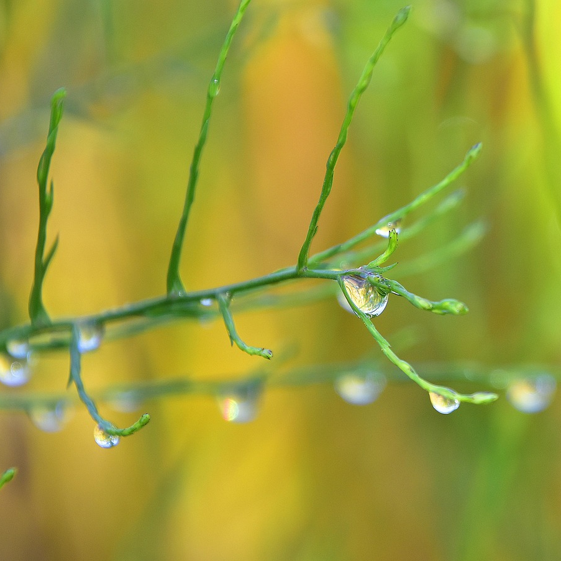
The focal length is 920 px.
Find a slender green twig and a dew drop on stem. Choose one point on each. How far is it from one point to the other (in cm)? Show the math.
Slender green twig: pixel (342, 134), depth ≈ 6.4 cm
Dew drop on stem: pixel (363, 296), depth ≈ 7.4 cm
Difference in the image plane ≈ 1.2 cm
Depth difference = 7.4 - 6.4 = 1.0 cm
Distance = √(difference in the image plane² + depth difference²) = √(1.2² + 1.0²) = 1.6 cm
